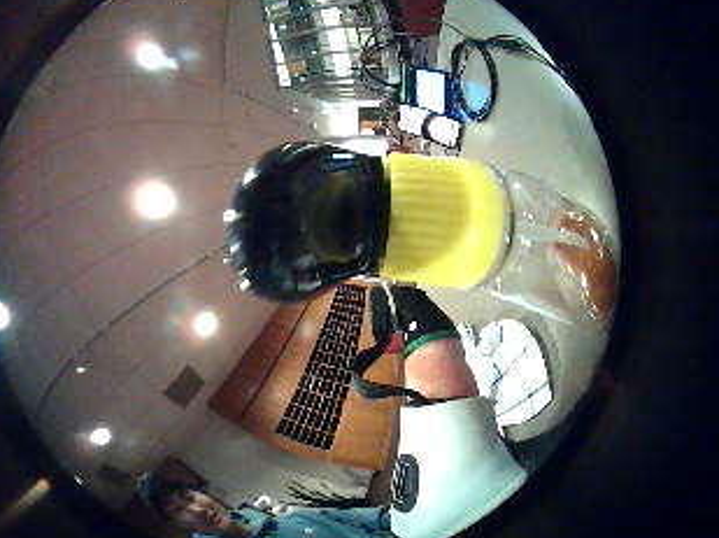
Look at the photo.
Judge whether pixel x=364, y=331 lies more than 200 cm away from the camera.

Yes.

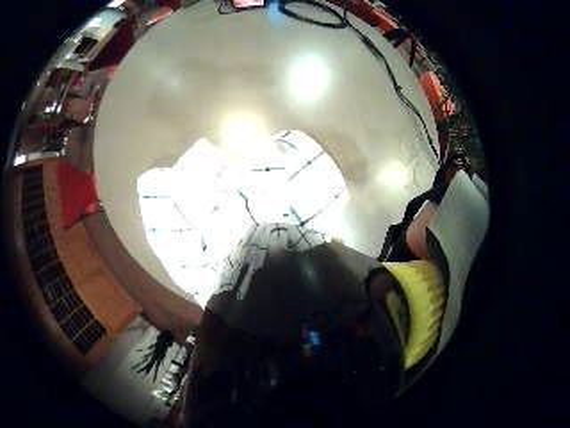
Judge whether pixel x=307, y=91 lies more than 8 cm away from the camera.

Yes.

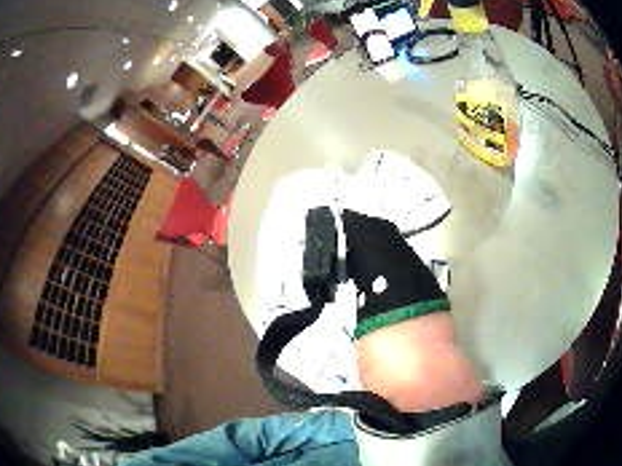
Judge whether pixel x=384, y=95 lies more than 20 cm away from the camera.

Yes.

